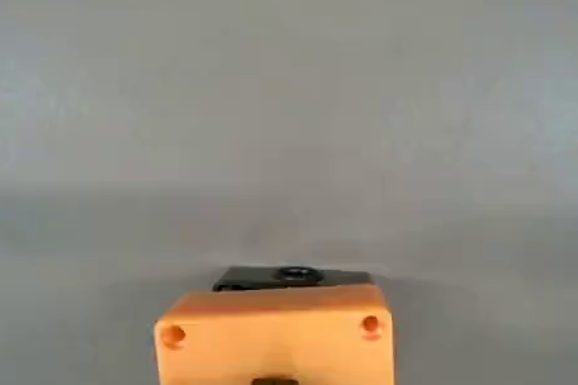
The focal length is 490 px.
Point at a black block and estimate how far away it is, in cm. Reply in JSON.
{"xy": [256, 276], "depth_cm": 22.2}
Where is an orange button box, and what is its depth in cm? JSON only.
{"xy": [199, 359], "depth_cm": 16.0}
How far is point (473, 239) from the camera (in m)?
0.23
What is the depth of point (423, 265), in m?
0.23
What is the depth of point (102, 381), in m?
0.24
